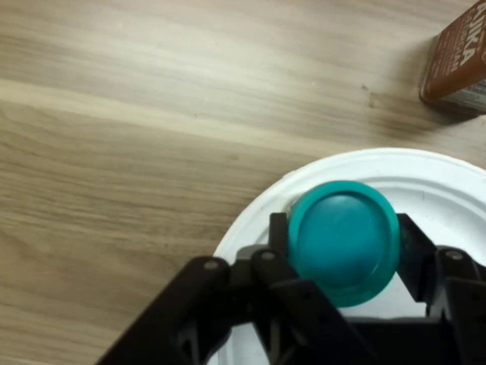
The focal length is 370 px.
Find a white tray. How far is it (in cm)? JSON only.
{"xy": [483, 218], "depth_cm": 20.3}
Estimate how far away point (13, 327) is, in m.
0.224
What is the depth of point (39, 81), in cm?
22.0
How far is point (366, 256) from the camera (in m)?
0.155
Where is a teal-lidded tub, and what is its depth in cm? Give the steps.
Location: (343, 261)
Edge pixels: (344, 180), (344, 307)
Size in the image = 307 - 180 = 127 px
True size ≈ 5.1 cm
Distance from the camera = focal length · true size / size in the image = 370 · 5.1 / 127 = 14.9 cm
